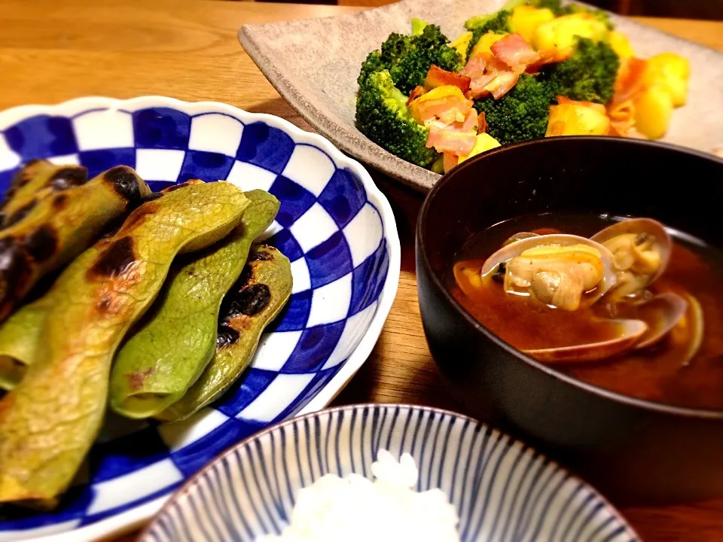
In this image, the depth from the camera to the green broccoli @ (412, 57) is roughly 14.6 inches.
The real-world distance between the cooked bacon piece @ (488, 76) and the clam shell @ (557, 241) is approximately 5.3 inches.
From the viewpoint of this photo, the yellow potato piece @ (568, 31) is 15.7 inches away.
